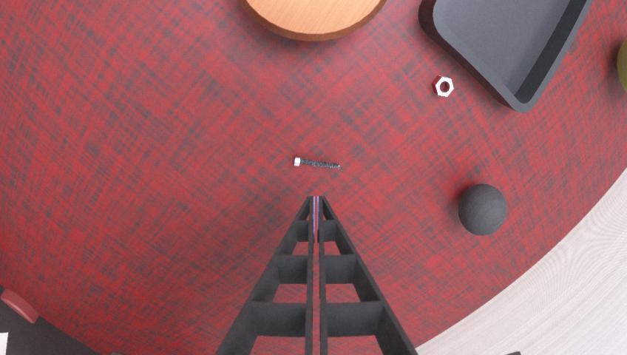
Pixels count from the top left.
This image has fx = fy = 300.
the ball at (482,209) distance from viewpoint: 0.203 meters
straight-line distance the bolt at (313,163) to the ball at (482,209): 0.132 meters
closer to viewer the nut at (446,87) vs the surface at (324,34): The surface at (324,34)
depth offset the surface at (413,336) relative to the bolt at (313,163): 0.141 meters
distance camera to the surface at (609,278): 0.322 meters
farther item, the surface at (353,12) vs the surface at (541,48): The surface at (541,48)
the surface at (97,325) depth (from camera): 0.289 meters
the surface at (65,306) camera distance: 0.270 meters
